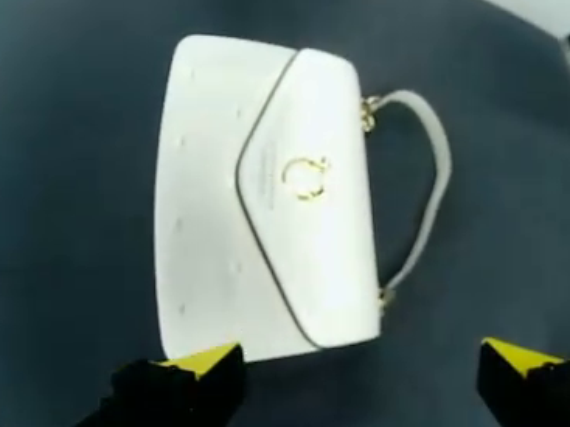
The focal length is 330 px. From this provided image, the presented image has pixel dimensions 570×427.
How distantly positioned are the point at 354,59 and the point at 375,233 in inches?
6.53

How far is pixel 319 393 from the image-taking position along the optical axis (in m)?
0.22

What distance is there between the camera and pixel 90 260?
21.2cm

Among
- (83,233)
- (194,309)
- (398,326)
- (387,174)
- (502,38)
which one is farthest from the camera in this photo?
(502,38)

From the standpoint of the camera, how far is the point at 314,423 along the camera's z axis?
0.21 metres

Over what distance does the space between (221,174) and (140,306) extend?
113mm

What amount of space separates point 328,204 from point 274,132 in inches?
2.07

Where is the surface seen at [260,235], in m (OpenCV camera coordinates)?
(-0.014, 0.012, 0.180)

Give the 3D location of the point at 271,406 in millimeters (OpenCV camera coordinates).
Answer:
(-17, 139, 213)

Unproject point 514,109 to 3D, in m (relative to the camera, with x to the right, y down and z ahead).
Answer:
(0.277, -0.136, 0.322)

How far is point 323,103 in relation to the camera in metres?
0.20

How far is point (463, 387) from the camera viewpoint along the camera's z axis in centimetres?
24.0

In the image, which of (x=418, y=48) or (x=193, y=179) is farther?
(x=418, y=48)

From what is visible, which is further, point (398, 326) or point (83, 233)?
point (398, 326)

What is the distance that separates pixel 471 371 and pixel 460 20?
1.387 ft

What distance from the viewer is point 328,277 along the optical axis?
0.604 feet

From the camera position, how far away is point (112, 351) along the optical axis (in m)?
0.20

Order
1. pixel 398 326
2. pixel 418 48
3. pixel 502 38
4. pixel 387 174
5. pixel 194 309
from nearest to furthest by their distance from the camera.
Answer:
pixel 194 309
pixel 398 326
pixel 387 174
pixel 418 48
pixel 502 38

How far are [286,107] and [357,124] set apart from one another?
0.166 feet

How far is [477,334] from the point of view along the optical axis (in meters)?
0.25

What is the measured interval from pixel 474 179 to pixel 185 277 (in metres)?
0.27

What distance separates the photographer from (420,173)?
0.898 feet

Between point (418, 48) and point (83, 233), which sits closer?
point (83, 233)
